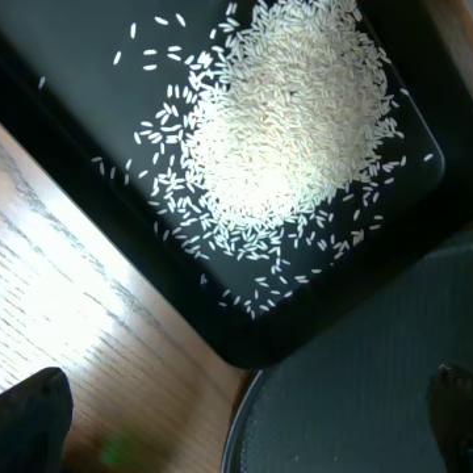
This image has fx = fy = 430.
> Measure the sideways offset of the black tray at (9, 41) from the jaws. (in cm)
It's 12.2 cm to the left.
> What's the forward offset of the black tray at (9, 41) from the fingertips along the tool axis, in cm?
Roughly 16.3 cm ahead of the tips.
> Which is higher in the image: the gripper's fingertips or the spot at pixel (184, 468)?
The gripper's fingertips are higher in the image.
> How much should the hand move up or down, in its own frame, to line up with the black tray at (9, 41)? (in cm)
You'd move 6.7 cm up.
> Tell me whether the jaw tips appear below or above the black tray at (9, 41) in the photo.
In the photo, the jaw tips are below the black tray at (9, 41).
